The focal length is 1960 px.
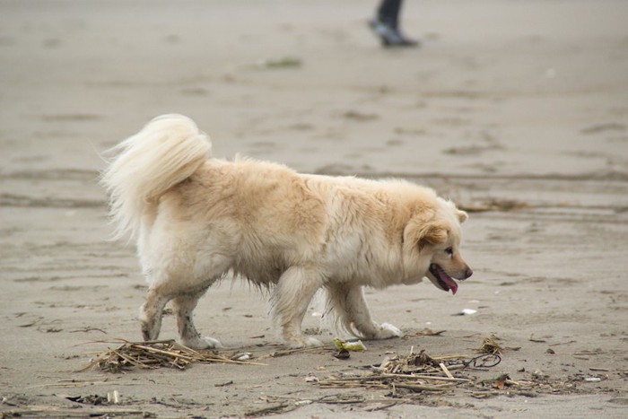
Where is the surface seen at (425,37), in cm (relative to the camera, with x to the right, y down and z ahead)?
(218, -336, 3816)

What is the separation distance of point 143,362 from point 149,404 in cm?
150

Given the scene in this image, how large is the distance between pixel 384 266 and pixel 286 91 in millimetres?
16890

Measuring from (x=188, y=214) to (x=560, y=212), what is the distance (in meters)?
7.91

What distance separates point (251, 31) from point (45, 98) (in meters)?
12.1

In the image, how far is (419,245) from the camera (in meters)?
13.0

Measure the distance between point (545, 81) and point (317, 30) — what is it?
11293 millimetres

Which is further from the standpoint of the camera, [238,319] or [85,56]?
[85,56]

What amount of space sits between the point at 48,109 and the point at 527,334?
643 inches

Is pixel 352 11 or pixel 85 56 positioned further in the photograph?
pixel 352 11

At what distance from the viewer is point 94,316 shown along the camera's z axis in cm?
1386

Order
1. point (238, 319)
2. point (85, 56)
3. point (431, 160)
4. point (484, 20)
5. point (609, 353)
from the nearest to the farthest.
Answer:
1. point (609, 353)
2. point (238, 319)
3. point (431, 160)
4. point (85, 56)
5. point (484, 20)

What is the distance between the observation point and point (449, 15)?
46.7 m

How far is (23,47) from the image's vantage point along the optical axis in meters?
37.6

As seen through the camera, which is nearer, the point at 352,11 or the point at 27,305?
the point at 27,305

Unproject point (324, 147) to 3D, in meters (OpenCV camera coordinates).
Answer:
(0.13, -0.76, 24.17)

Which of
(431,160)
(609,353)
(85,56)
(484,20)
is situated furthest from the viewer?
(484,20)

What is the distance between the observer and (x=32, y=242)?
1786cm

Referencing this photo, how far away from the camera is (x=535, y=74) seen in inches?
1220

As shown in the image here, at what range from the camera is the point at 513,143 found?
24.4 meters

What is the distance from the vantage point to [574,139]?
2448 centimetres

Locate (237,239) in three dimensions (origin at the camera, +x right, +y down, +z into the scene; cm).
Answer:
(-48, 19, 1230)

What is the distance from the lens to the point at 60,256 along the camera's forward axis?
17.1 meters
